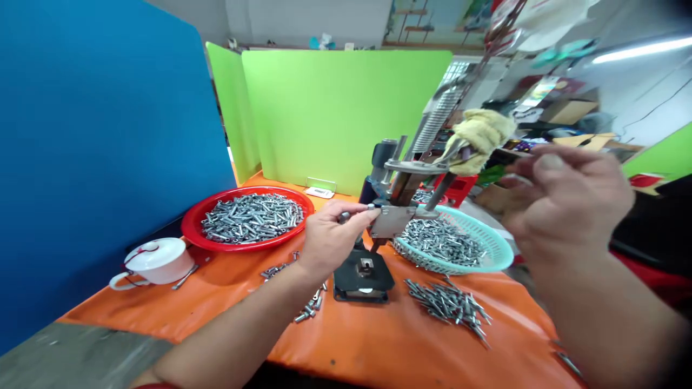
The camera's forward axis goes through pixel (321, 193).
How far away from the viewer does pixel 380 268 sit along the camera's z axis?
399 mm

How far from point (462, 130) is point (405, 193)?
0.112m

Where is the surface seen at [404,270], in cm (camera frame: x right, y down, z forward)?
(21.3, 26.4, 43.4)

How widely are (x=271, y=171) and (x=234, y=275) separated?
0.590 m

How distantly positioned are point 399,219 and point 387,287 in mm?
252

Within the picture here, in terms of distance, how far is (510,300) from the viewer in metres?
0.384

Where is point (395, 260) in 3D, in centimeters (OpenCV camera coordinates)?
(20.1, 24.5, 45.9)

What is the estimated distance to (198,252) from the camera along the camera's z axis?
0.451 m

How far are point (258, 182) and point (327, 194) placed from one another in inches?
14.06

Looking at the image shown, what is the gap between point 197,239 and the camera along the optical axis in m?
0.385

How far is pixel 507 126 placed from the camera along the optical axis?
0.589 feet

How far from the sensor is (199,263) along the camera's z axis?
419 mm

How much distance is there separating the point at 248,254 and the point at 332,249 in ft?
1.177

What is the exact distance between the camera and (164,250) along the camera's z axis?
340mm

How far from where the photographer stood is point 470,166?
20.7cm

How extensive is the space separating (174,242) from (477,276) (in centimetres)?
71.7

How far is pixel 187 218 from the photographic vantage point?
429 millimetres

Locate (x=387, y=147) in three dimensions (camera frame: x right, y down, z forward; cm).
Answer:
(11.3, -10.4, 29.1)
